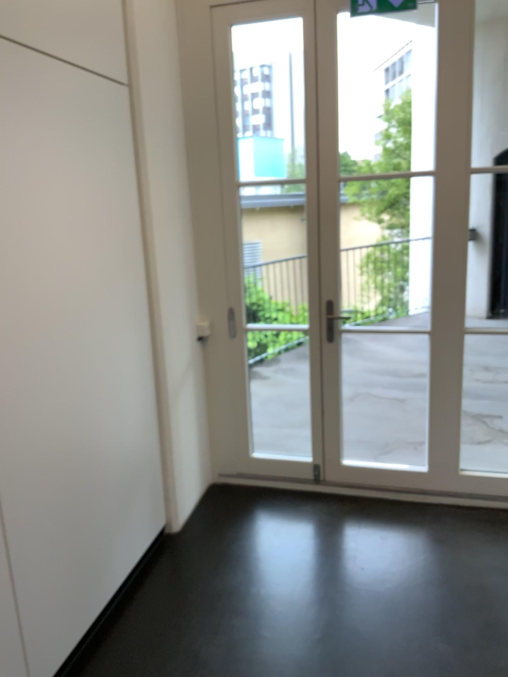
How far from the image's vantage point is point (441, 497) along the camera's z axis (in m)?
3.05

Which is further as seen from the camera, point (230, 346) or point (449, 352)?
point (230, 346)

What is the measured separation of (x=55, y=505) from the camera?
1.97m

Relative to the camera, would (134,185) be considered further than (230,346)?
No

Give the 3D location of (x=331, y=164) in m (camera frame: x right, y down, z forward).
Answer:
(0.39, -0.84, 2.86)

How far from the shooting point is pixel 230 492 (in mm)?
3309

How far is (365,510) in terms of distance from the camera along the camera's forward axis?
120 inches

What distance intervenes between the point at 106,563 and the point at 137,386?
75 centimetres

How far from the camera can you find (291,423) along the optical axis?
4.09m

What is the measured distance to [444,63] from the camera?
2.63 m

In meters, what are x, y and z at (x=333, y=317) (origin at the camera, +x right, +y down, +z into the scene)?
(0.43, -0.07, 3.05)

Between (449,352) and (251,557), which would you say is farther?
(449,352)

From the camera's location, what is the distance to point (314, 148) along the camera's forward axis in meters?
2.84

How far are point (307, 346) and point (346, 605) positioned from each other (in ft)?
4.22

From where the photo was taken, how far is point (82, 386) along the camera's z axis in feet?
6.97

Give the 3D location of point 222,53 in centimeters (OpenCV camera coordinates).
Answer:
(-15, -140, 288)

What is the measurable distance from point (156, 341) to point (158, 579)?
108 centimetres

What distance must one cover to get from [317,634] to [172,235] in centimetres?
191

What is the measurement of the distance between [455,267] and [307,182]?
847mm

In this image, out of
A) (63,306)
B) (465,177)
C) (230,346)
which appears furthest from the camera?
(230,346)

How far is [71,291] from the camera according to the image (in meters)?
2.05

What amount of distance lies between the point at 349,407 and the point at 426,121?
227 cm

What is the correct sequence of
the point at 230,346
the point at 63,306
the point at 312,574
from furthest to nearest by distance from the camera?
the point at 230,346 → the point at 312,574 → the point at 63,306
